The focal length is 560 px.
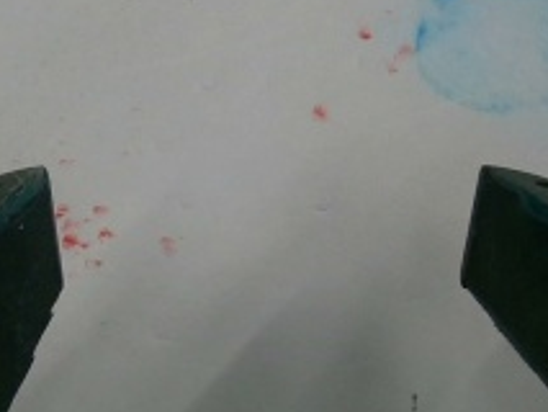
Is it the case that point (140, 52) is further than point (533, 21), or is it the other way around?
point (140, 52)

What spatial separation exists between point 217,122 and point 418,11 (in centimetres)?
6.7

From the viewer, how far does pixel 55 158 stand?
166 millimetres

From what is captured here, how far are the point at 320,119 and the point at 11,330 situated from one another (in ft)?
0.33

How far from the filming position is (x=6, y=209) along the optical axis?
8.4 cm

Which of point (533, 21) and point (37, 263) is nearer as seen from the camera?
point (37, 263)

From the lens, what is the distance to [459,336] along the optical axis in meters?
0.12

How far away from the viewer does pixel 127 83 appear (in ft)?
0.57

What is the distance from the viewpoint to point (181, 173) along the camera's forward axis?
156mm

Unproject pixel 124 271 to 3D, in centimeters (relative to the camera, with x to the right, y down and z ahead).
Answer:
(-3.9, 1.7, 14.4)

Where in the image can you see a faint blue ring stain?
(508,42)

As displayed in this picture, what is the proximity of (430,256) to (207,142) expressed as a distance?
6.8 cm

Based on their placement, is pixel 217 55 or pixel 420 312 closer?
pixel 420 312

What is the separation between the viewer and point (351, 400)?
12.0 cm

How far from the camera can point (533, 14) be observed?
0.531ft

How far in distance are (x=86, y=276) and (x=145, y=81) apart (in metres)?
0.07

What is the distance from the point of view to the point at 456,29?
16.4cm

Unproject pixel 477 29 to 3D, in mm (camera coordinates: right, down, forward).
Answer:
(56, -49, 163)
